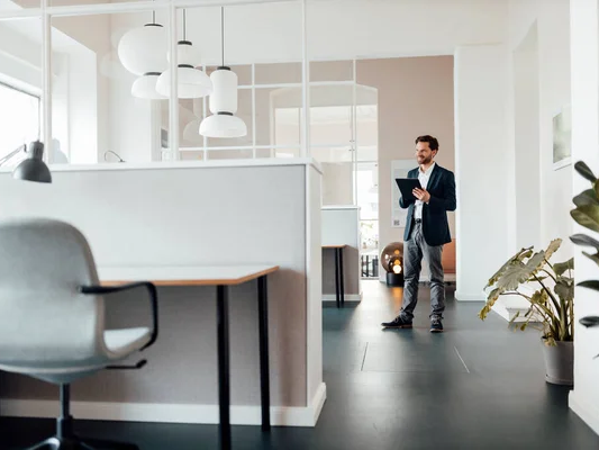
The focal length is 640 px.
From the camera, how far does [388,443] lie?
2.51m

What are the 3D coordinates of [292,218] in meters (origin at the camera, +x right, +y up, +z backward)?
(-0.03, 0.03, -2.87)

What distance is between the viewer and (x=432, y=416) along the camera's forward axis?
2853 millimetres

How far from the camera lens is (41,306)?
190cm

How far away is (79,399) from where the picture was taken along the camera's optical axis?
9.83 feet

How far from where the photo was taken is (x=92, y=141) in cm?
760

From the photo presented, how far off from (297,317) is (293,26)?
5.49 m

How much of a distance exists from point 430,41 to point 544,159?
2407 millimetres

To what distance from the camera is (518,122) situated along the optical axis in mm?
6702

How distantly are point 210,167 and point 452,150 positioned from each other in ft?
26.4

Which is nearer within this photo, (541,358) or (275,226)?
(275,226)

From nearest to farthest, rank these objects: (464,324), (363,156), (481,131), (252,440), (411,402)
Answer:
1. (252,440)
2. (411,402)
3. (464,324)
4. (481,131)
5. (363,156)

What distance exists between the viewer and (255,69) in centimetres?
795

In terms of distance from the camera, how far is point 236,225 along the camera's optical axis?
2914 millimetres

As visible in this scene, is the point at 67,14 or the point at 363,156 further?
the point at 363,156

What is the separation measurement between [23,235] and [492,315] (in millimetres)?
4991

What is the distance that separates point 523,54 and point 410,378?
4.58m

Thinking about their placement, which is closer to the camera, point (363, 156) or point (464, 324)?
point (464, 324)

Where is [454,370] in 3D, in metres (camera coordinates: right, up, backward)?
(0.91, -0.85, -3.73)

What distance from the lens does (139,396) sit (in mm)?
2958

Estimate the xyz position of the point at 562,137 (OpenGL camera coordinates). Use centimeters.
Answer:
(204, 67, -495)

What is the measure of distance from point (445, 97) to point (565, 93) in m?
5.61

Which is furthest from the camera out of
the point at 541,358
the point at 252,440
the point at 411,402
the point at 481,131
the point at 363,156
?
the point at 363,156
